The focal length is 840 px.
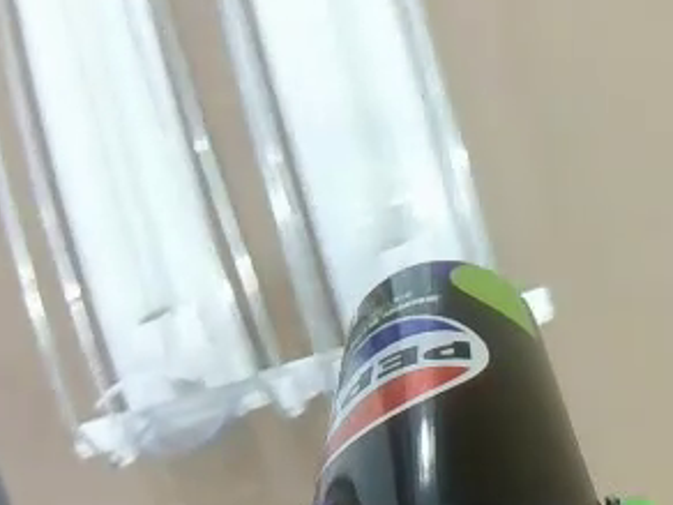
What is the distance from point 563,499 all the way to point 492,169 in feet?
0.972

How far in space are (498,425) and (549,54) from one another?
0.983 ft

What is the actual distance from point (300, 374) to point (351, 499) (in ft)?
0.932

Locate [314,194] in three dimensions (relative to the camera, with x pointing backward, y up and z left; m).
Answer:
(-0.400, 0.028, 0.011)

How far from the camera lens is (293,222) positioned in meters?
0.404

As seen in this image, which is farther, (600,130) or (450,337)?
(600,130)

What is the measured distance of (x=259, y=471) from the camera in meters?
0.418

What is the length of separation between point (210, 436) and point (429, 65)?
21.4 cm

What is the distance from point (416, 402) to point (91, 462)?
32.3 cm

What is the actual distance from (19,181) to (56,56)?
0.065 meters

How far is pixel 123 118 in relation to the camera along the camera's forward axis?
1.315 feet

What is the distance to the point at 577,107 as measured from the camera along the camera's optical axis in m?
0.396

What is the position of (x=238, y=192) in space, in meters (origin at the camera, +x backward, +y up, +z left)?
(-0.405, 0.029, 0.048)

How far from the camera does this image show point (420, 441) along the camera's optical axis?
5.12 inches

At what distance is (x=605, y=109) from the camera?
396mm

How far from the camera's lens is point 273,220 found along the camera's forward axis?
15.94 inches

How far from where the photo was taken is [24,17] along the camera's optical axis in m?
0.399

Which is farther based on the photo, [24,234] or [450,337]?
[24,234]

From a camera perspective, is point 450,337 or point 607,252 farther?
point 607,252

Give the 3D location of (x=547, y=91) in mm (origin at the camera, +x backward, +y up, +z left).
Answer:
(-397, 80, -102)

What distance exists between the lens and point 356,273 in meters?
0.401
